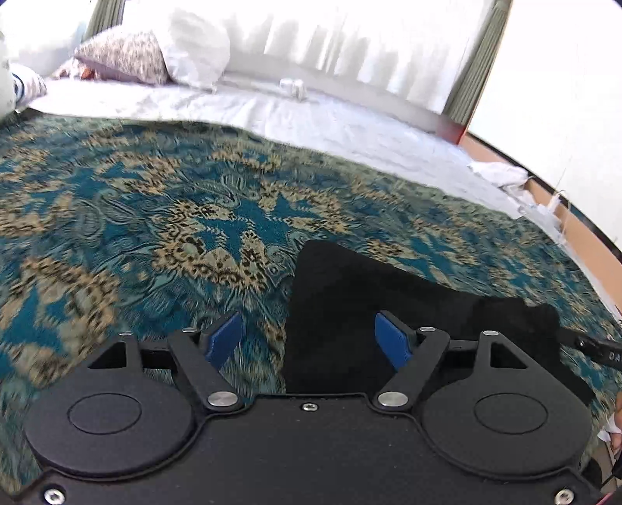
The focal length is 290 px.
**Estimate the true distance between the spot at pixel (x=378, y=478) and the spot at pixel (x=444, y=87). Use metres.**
approximately 1.953 metres

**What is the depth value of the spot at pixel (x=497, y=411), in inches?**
approximately 1.9 inches

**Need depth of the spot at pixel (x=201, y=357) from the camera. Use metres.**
approximately 0.078 metres

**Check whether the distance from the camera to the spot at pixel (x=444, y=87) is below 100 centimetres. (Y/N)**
N

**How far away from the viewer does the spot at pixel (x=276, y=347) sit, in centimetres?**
approximately 19.5 centimetres

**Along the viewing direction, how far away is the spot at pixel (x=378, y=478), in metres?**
approximately 0.037 metres

